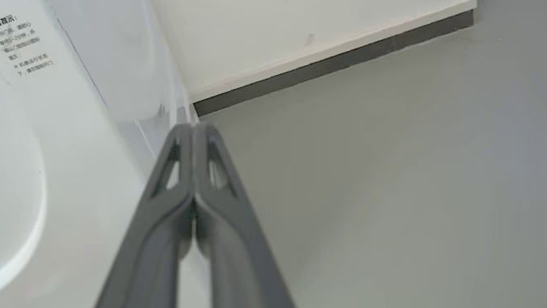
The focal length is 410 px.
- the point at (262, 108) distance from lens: 1.04 metres
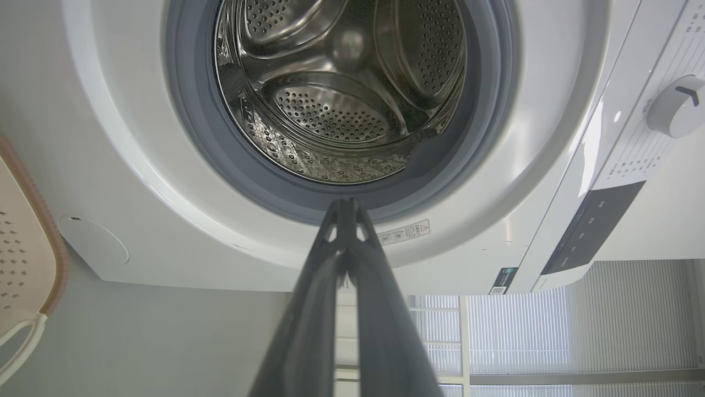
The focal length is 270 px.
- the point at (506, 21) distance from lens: 0.23 metres
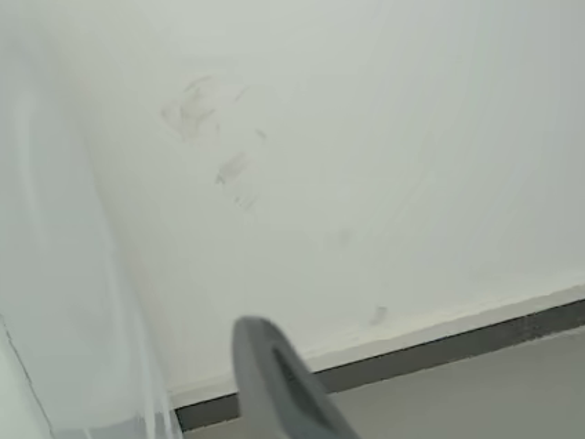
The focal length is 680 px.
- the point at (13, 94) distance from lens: 0.48 metres
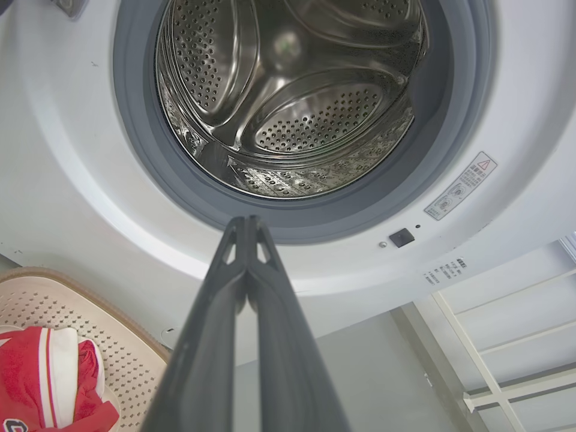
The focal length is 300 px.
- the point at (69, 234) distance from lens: 0.37 metres
